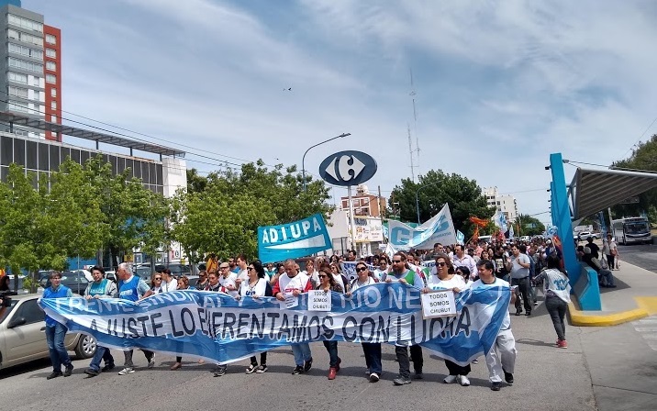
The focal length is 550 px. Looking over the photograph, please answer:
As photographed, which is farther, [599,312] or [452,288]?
[599,312]

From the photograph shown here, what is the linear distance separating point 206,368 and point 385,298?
332 cm

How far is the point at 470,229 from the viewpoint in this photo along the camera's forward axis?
59812mm

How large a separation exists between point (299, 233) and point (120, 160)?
119ft

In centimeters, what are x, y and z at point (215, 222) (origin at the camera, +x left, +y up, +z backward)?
(540, -81, -2639)

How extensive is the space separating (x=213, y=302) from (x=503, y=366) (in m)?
4.55

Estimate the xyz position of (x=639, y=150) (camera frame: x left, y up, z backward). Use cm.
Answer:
(-3392, 596, -6044)

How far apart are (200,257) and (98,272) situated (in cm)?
1794

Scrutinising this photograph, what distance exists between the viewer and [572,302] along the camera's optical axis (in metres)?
14.2

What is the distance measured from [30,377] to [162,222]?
24471 mm

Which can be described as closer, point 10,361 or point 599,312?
point 10,361

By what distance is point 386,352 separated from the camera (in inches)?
381

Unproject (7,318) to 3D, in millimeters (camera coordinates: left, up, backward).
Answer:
(5791, -2046, -9992)

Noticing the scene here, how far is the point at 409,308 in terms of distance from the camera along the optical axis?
312 inches

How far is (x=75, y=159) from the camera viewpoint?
4575 cm

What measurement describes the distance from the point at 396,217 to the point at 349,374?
183 feet

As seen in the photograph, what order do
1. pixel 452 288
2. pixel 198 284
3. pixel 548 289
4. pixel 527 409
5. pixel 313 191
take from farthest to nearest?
pixel 313 191
pixel 198 284
pixel 548 289
pixel 452 288
pixel 527 409

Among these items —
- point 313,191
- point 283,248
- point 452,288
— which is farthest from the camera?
point 313,191

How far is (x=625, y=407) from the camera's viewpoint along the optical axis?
19.9 feet

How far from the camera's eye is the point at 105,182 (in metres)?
31.6

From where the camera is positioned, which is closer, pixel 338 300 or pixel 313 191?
pixel 338 300

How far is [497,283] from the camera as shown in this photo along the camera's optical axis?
24.3 ft

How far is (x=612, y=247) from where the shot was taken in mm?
24016
